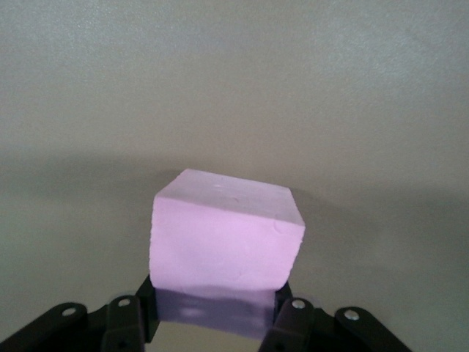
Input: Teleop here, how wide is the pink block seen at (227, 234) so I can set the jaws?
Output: 6.1 cm
